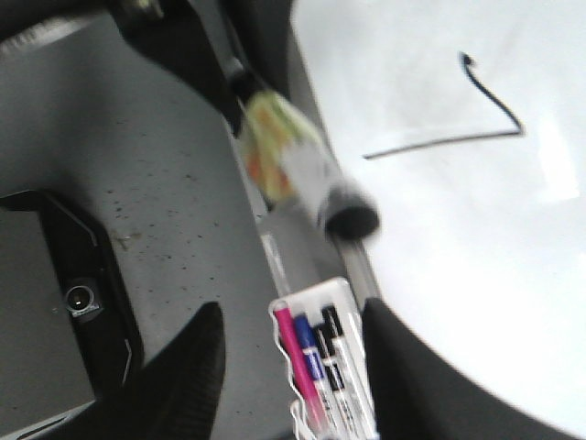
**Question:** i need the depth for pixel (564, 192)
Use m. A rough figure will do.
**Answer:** about 0.24 metres

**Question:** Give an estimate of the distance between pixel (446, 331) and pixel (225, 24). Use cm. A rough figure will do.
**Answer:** about 22 centimetres

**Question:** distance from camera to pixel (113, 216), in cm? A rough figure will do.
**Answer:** about 107 centimetres

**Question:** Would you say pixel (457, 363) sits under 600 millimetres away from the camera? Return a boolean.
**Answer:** true

